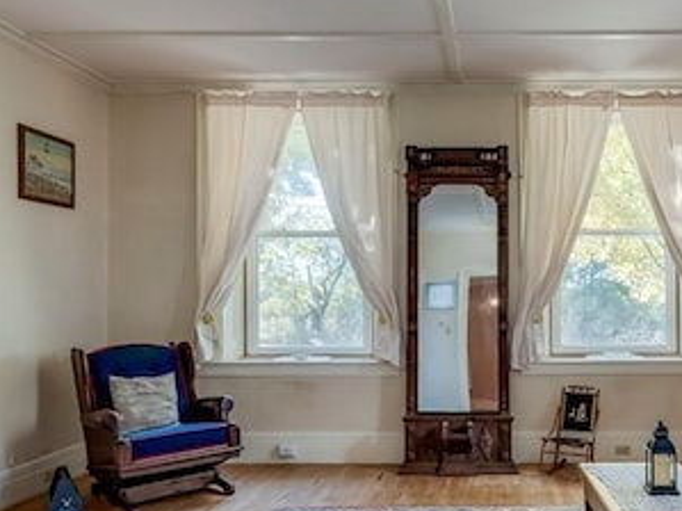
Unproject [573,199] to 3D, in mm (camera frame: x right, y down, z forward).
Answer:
(1722, -410, 5090)

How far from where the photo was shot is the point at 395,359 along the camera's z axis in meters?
5.24

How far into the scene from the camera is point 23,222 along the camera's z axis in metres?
4.80

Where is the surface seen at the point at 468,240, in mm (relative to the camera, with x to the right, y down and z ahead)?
(957, -105, 5188)

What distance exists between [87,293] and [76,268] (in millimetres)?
229

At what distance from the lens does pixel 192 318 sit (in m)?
5.60

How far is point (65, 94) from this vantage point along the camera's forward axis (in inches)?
208

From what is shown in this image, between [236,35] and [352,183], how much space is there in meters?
1.39

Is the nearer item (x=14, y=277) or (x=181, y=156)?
(x=14, y=277)

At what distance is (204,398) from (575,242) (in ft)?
9.78

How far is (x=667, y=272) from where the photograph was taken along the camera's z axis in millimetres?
5145

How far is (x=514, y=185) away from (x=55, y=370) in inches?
136

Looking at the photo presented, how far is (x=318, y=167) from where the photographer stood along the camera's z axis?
5.44m

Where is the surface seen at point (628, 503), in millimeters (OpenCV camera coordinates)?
(1084, 934, 2514)

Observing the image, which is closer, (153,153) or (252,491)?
(252,491)

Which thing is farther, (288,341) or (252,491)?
(288,341)

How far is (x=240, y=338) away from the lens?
566 cm

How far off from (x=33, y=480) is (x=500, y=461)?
3.08 meters

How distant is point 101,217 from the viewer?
5.70m

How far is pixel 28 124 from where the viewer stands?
16.0 feet

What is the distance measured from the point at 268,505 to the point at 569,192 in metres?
3.00
